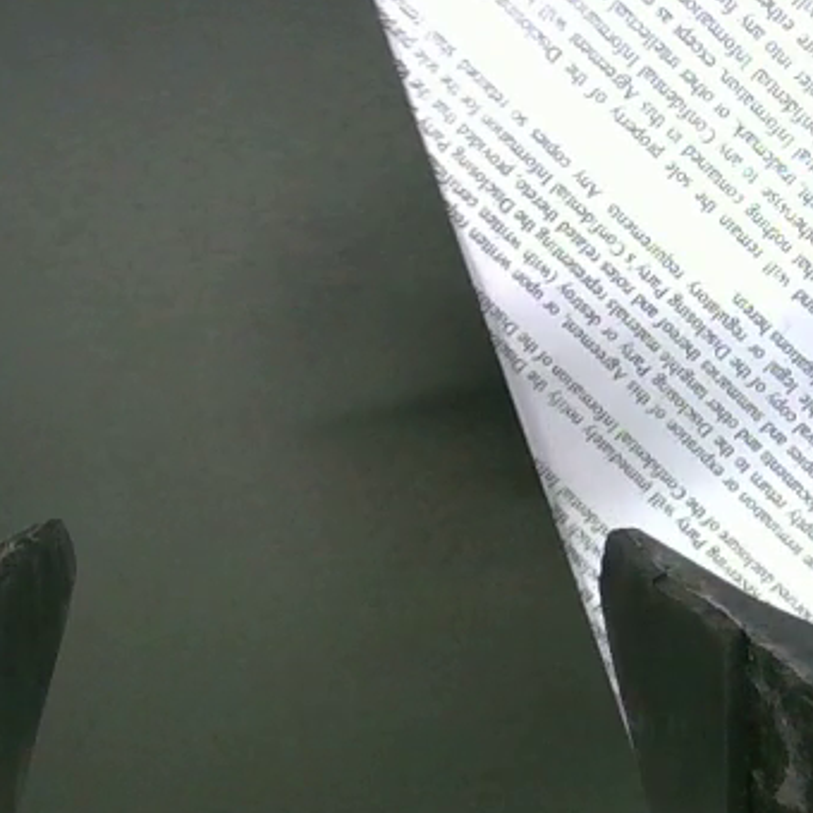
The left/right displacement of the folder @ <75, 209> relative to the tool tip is 5.8 cm left.
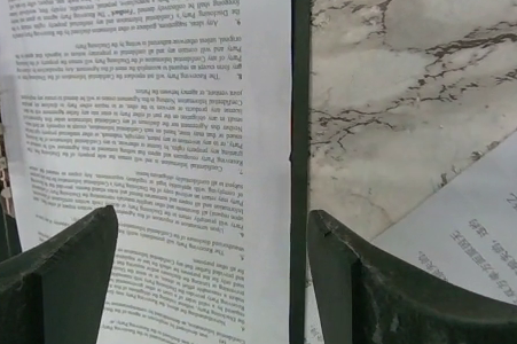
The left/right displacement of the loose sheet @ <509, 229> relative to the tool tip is 12.0 cm right.
